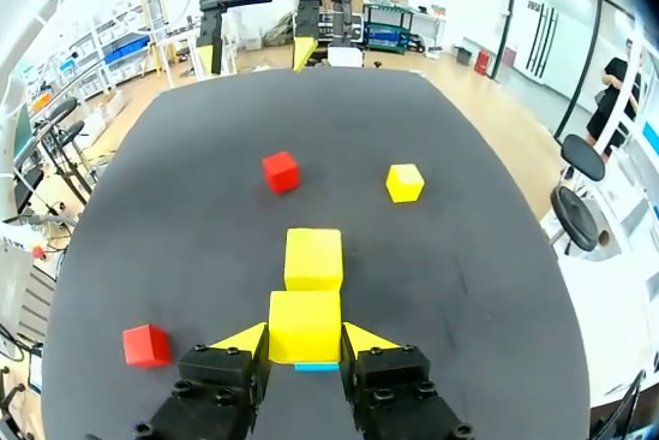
Operator: What would you say the width of the yellow cube at (304,317) is?
[A] 1.3 centimeters
[B] 2.8 centimeters
Robot: [B] 2.8 centimeters
Operator: Which is at a greater distance from the camera, the yellow cube at (304,317) or the red cube at (280,167)?
[A] the yellow cube
[B] the red cube
Robot: [B] the red cube
